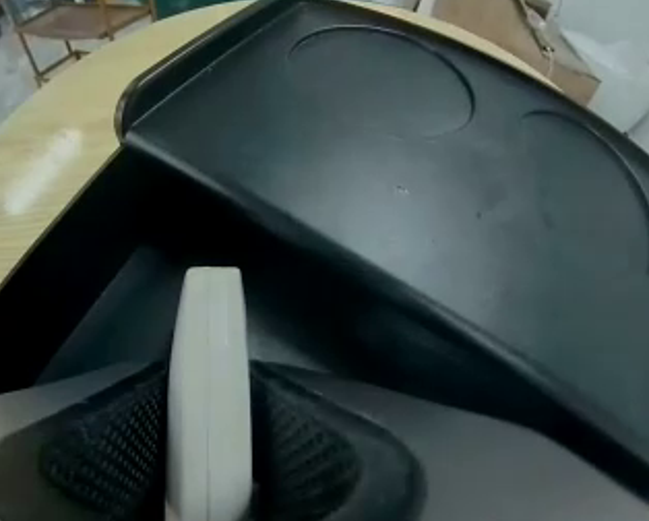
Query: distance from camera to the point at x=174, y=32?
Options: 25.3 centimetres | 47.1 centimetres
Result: 25.3 centimetres
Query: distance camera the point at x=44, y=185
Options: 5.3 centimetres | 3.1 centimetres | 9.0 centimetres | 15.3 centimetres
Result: 15.3 centimetres
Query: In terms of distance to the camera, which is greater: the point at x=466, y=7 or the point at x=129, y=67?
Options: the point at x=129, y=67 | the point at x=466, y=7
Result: the point at x=466, y=7
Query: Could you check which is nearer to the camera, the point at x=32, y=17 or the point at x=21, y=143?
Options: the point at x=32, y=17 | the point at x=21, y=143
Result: the point at x=21, y=143
